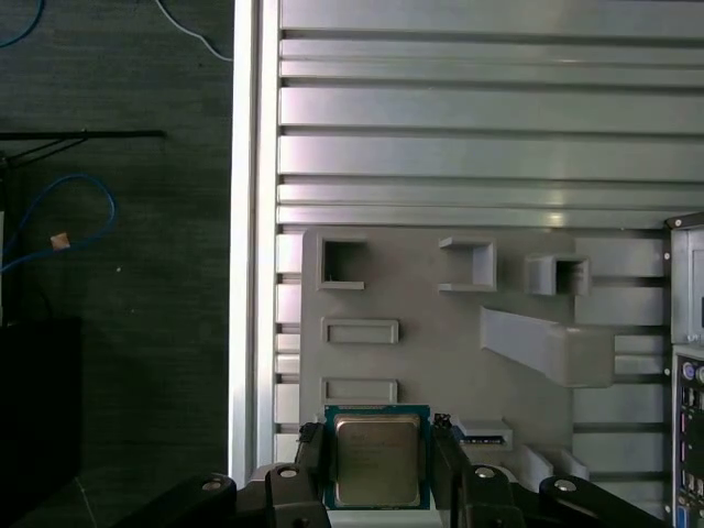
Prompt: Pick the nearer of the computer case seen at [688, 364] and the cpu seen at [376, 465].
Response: The cpu

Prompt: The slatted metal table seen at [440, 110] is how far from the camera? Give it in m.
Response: ~0.355 m

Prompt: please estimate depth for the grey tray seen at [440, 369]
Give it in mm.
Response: ~344 mm

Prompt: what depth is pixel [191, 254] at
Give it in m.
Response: ~1.198 m

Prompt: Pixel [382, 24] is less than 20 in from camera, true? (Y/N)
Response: Y

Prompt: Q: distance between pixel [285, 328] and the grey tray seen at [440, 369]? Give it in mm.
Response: ~128 mm

